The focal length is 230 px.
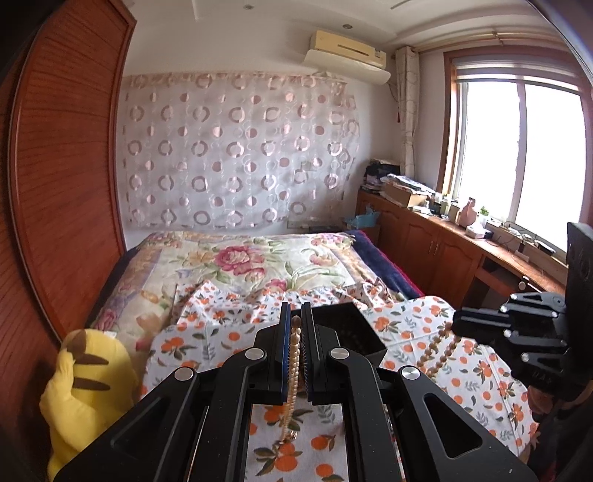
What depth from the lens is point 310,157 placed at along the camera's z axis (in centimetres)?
203.0

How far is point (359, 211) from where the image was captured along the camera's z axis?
92.40 inches

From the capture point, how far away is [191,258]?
3.668ft

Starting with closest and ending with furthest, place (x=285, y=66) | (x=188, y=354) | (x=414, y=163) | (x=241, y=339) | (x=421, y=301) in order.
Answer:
(x=188, y=354), (x=241, y=339), (x=421, y=301), (x=285, y=66), (x=414, y=163)

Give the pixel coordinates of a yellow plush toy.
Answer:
(85, 386)

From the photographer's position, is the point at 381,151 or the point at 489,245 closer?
the point at 489,245

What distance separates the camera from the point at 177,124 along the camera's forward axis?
1556 millimetres

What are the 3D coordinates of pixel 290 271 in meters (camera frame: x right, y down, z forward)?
(-0.032, 0.093, 1.126)

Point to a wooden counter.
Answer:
(463, 241)

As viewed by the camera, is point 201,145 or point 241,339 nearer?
point 241,339

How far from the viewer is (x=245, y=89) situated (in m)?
1.597

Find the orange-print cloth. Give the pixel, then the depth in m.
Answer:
(471, 363), 0.317 m

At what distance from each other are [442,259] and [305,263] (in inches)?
39.10

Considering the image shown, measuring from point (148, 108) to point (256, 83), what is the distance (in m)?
0.995

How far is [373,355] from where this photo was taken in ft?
0.972

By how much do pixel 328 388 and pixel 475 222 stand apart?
1.761 m

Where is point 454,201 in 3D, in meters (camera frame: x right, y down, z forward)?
(1.365, -0.441, 1.585)

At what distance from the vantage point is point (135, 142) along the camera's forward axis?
1.485m

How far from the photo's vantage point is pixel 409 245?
66.64 inches

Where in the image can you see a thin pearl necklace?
(293, 375)

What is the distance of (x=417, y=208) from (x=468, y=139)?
0.887 m
